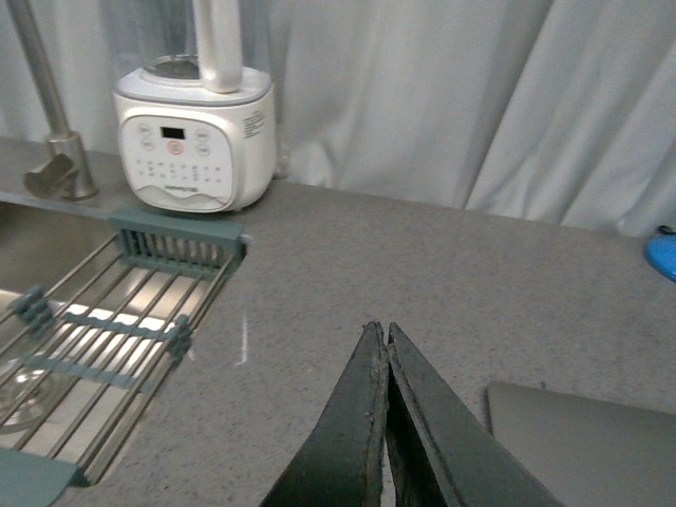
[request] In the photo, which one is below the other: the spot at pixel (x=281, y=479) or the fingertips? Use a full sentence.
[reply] In the photo, the spot at pixel (x=281, y=479) is below the fingertips.
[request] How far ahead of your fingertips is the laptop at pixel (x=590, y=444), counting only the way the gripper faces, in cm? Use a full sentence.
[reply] In the pointing direction, the distance still to close between the jaws and the laptop at pixel (x=590, y=444) is 15.3cm.
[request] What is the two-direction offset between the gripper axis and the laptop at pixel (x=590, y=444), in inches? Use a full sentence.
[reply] The alignment correction needed for the laptop at pixel (x=590, y=444) in the gripper's own frame is 8.2in right and 9.9in down.
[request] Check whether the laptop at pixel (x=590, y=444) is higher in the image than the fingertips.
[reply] No.
